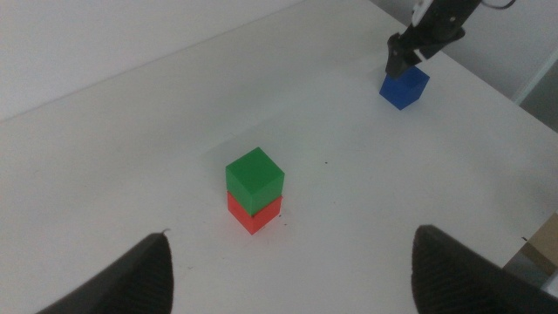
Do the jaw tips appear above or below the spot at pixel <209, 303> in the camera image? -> Above.
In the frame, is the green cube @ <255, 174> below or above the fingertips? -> Above.
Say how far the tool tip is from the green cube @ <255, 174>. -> 33.1 cm.
